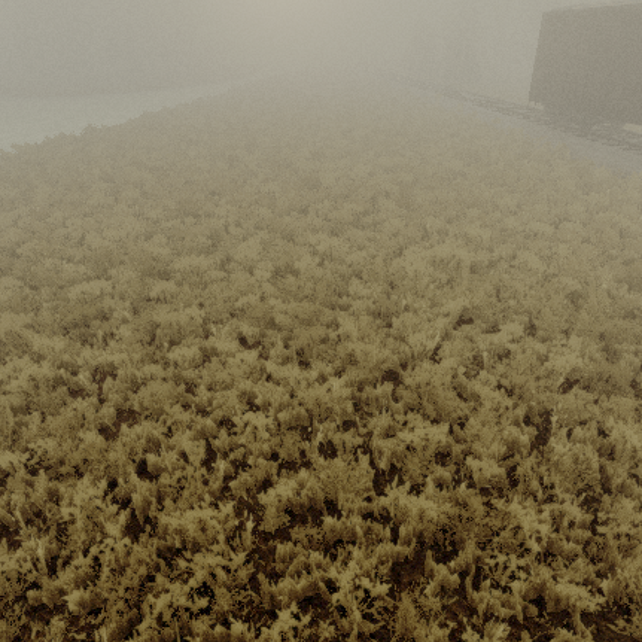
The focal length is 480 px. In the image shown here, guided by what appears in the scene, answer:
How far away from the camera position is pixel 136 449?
20.6ft

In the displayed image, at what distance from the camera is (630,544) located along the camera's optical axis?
4.93 meters

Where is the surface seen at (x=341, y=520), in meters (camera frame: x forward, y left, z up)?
(5.24, -0.22, -2.13)

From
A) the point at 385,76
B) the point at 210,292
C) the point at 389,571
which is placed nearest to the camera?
the point at 389,571

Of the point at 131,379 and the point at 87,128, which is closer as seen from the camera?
the point at 131,379

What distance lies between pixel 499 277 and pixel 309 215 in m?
5.89

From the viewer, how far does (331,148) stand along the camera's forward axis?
21.8 meters

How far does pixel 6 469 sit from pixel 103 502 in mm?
1384

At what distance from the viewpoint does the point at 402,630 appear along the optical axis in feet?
14.7

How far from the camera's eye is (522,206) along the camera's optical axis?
45.2 ft

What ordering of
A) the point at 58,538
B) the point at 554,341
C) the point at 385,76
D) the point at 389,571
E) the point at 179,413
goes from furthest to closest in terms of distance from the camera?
the point at 385,76 → the point at 554,341 → the point at 179,413 → the point at 58,538 → the point at 389,571

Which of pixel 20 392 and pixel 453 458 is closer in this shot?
pixel 453 458

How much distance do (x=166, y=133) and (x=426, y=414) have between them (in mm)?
23858

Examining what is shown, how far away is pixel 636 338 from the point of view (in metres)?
8.39

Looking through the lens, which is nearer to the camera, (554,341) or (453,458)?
(453,458)

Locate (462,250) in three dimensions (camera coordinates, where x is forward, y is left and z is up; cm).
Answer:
(1026, -306, 154)

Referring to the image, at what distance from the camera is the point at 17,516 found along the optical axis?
5520 millimetres

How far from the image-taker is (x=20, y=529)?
5560 millimetres

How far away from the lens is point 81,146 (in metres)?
22.6

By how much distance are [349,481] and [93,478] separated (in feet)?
10.1

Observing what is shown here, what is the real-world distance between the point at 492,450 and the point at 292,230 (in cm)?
826

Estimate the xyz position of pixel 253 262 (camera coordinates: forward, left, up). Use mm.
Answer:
(10893, 1542, 1363)

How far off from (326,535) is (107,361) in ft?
15.7
